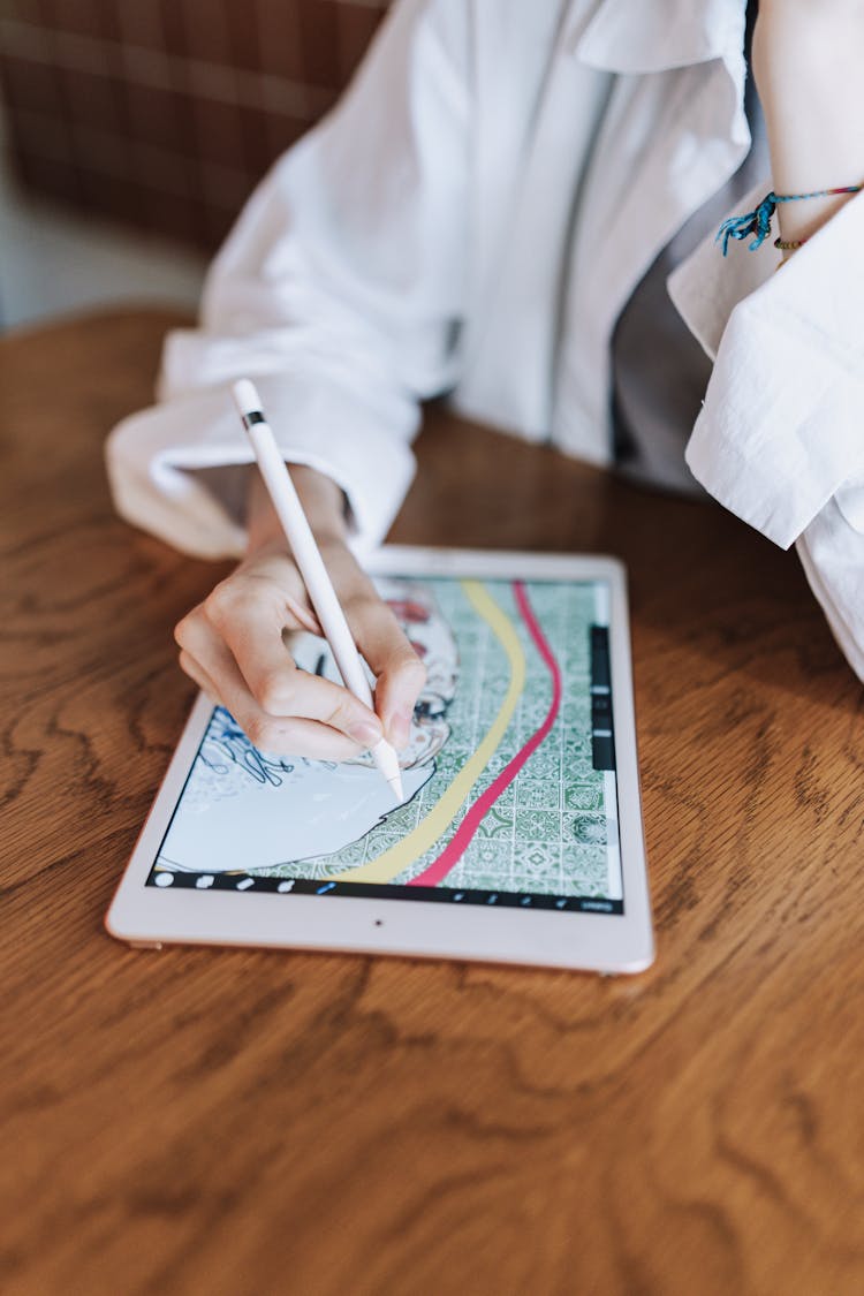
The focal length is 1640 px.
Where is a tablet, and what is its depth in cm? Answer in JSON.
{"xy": [464, 808], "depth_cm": 56.0}
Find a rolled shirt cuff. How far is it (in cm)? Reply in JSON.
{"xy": [222, 442], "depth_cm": 69.7}
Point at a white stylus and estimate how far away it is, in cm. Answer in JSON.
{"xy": [310, 566], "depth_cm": 57.6}
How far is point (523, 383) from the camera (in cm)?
79.4
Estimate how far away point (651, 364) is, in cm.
72.8
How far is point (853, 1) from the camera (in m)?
0.560
